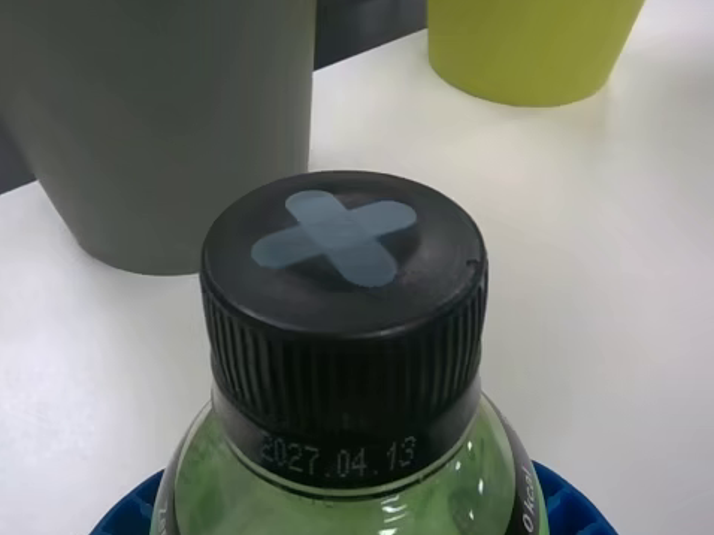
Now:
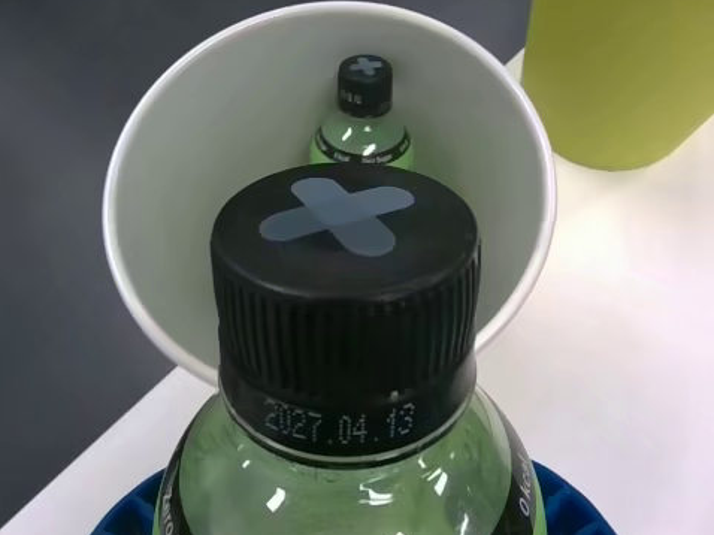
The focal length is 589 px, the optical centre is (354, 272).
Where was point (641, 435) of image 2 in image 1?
[523, 334]
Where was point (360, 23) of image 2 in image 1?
out of view
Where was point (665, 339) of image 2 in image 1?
[564, 243]
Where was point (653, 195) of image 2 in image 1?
[560, 125]
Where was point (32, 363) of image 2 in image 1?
out of view
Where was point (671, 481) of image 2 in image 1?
[561, 390]
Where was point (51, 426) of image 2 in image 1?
out of view
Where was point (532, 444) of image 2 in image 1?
hidden
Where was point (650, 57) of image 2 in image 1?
out of view
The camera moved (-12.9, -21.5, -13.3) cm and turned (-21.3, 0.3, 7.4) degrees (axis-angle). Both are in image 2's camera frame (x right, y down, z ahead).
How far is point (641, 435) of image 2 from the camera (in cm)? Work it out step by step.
Same point in image 1: (523, 334)
Lens distortion: small
With the camera's turn undone = (523, 334) rotated by (21.3, -0.3, -7.4) degrees = (518, 88)
Disparity in y = 88 - 435 = -347 px
Pixels from centre = 88 - 272 = -184 px
Depth = (focal length * move down - pixels from centre * move ahead) / disparity = (589 * (-21.5) - (-184) * (-13.3)) / (-347) = (-12663.5 - 2447.2) / (-347) = -15110.7 / (-347) = 43.5 cm
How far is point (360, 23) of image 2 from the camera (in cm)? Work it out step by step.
Same point in image 1: out of view, so can't triangulate
Estimated depth ≈ 30.7 cm
